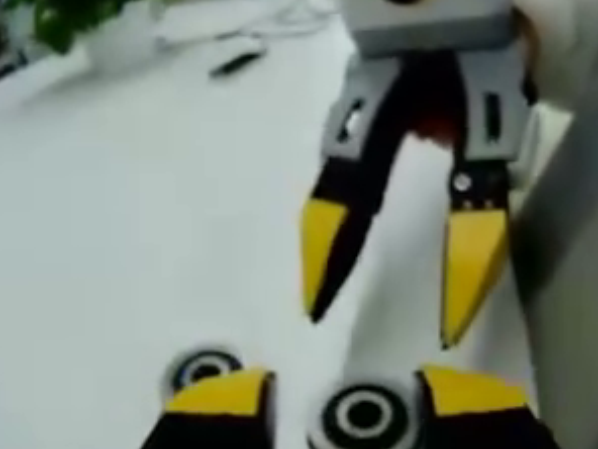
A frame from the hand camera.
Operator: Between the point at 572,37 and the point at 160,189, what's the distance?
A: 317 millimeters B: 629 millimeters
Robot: A
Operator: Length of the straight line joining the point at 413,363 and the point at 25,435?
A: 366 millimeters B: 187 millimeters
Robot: B
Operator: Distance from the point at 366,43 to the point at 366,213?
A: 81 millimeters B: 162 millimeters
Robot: A
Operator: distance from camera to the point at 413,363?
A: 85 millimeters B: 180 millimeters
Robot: B
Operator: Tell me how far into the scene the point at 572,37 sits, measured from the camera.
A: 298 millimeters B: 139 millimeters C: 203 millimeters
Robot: C
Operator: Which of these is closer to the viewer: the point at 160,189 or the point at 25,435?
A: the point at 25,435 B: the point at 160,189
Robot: A
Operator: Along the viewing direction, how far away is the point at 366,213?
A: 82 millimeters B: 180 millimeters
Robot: B
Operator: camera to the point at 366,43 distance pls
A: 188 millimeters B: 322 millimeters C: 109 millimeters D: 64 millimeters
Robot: A
